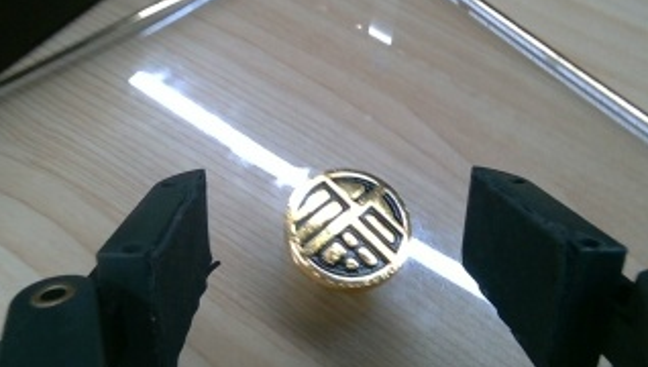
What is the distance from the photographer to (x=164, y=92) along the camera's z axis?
163 millimetres

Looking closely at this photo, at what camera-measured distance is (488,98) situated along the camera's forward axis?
176mm

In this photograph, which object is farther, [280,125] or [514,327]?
[280,125]

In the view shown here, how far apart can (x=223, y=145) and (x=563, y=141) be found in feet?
0.415

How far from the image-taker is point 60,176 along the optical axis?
0.144 metres

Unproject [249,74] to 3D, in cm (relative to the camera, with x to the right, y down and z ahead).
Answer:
(-2.9, -4.3, 17.1)

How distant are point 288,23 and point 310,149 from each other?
63 mm

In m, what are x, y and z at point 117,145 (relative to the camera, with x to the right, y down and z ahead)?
(-0.073, -0.013, 0.151)

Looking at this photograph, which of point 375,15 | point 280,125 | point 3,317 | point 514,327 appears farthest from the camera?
point 375,15

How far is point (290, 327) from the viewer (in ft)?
0.428

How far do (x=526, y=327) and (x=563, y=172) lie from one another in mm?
102

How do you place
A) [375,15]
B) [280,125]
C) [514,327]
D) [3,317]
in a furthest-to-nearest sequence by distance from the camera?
[375,15] → [280,125] → [3,317] → [514,327]

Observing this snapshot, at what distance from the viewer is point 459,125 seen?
0.555ft

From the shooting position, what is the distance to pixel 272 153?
0.156m

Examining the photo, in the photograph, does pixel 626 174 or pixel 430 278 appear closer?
pixel 430 278

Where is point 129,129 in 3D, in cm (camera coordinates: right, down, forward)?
(-7.0, -1.9, 15.5)

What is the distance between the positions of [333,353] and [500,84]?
4.85 inches

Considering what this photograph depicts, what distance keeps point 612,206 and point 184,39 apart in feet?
0.564

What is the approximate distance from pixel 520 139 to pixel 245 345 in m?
0.122

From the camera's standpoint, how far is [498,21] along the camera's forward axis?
19.7cm

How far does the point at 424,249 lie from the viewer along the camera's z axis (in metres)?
0.146

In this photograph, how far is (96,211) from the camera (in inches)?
5.52
